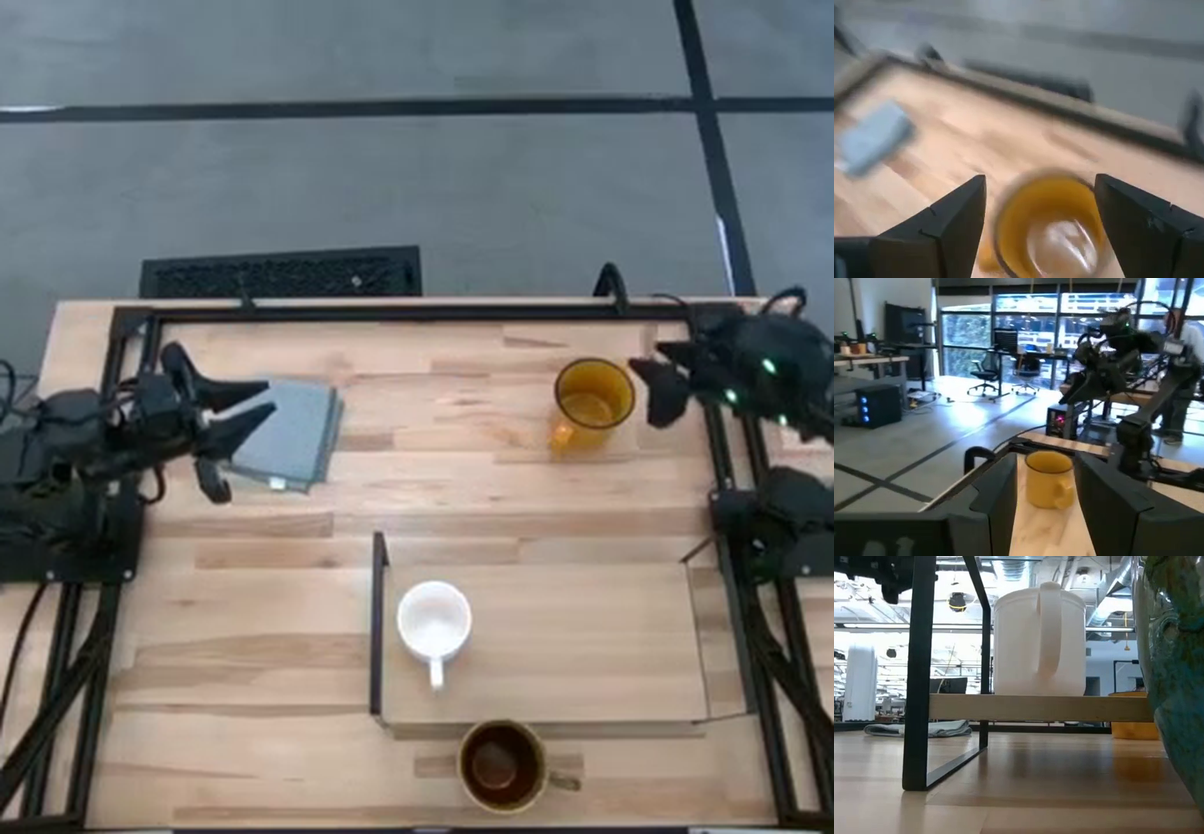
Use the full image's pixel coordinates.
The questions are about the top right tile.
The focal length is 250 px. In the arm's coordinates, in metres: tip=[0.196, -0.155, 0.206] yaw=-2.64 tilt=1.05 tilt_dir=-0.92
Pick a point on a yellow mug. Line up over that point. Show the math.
Yellow mug: at (1050, 224)
Spot straight below the gripper: (1076, 276)
Offset right in the picture ≈ -0.023 m
Offset up in the picture ≈ 0.062 m
Picture right, in the arm's axes = (cos(yaw), sin(yaw)) = (cos(-2.64), sin(-2.64)) = (-0.877, -0.481)
Picture up, in the arm's axes = (-sin(yaw), cos(yaw)) = (0.481, -0.877)
Move = offset right × picture right + offset up × picture up = -0.023 × (-0.877, -0.481) + 0.062 × (0.481, -0.877) = (0.050, -0.043) m
New position = tip + move = (0.196, -0.155) + (0.050, -0.043) = (0.246, -0.198) m
Length of the move = √(0.050² + (-0.043)²) = 0.066 m
Lined up already (within 0.02 m)? 0.066 ≥ 0.02, so no
